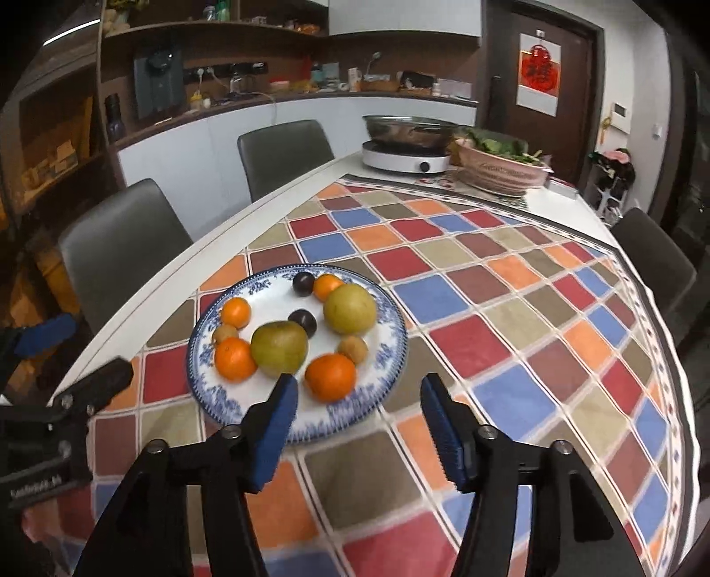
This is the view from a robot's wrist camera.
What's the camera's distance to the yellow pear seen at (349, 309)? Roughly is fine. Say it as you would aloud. Two hundred thirty-seven millimetres
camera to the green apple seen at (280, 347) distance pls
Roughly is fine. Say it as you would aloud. Two hundred eight millimetres
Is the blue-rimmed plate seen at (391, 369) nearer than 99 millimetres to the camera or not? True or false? False
